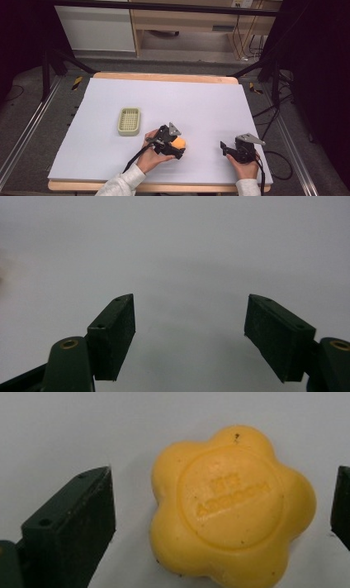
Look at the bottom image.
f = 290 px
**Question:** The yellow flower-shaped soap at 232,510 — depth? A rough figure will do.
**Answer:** 10cm

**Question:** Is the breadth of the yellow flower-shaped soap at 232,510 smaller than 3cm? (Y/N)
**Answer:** N

